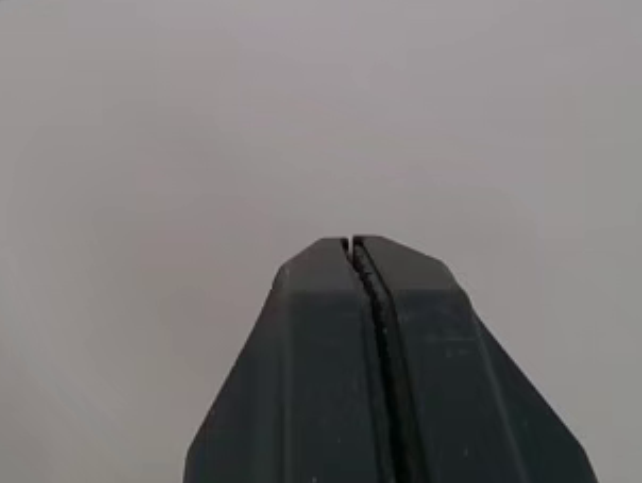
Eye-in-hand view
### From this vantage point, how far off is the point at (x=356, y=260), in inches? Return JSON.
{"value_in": 3.4}

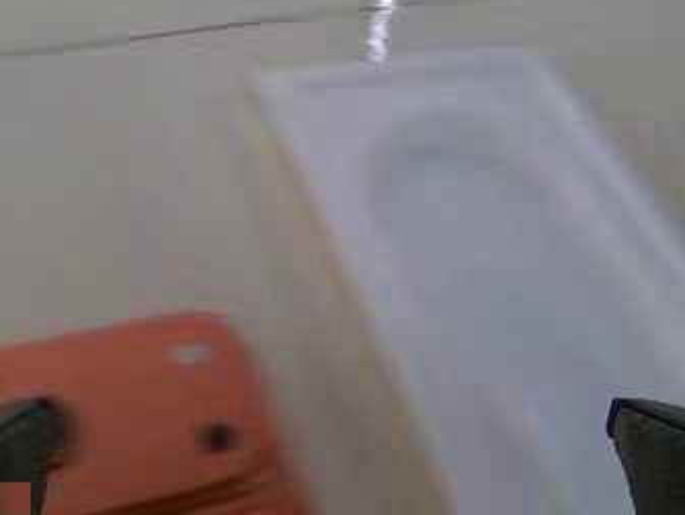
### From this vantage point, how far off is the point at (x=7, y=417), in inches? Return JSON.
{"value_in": 3.3}

